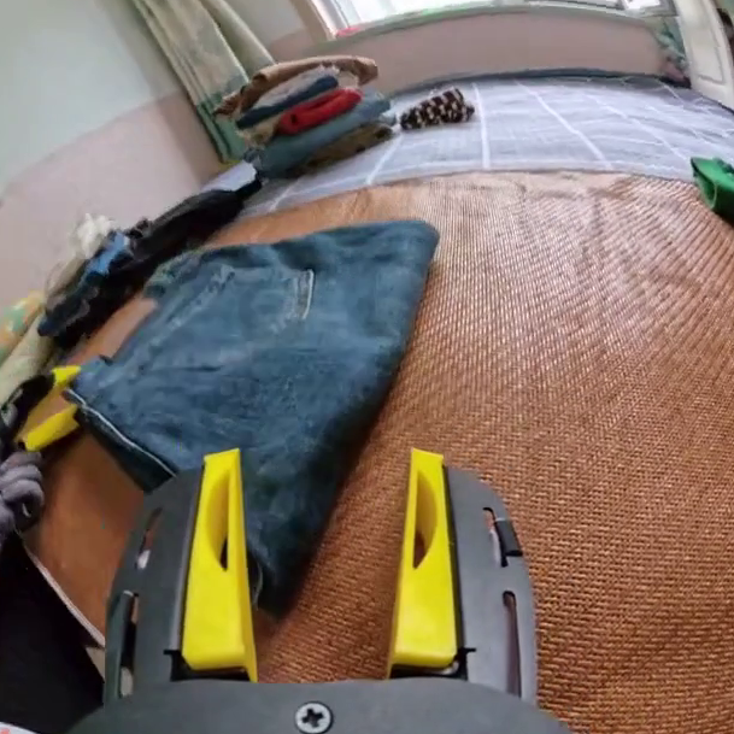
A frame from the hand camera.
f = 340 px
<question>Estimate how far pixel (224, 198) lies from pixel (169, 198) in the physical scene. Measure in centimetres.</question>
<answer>171.5 cm.</answer>
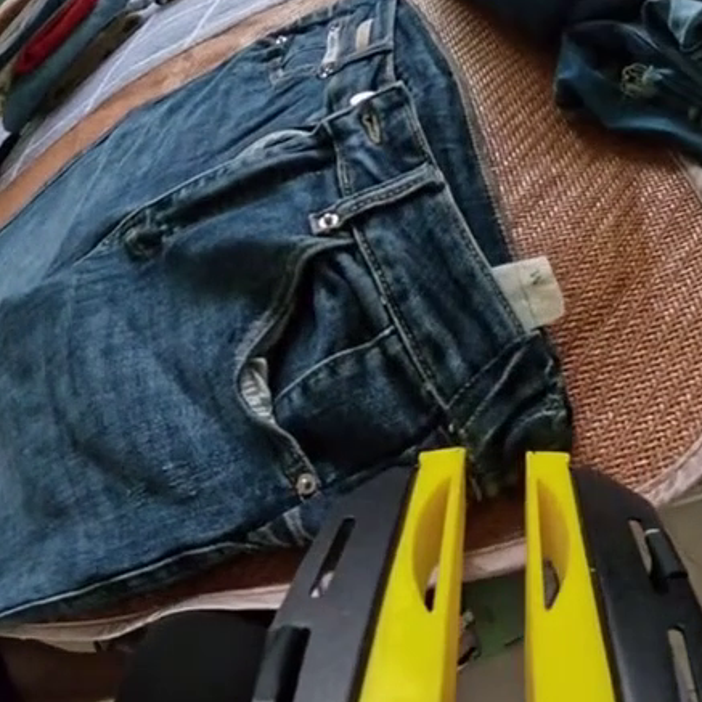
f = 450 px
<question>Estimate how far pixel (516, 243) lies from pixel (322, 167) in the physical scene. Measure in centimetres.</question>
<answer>18.2 cm.</answer>
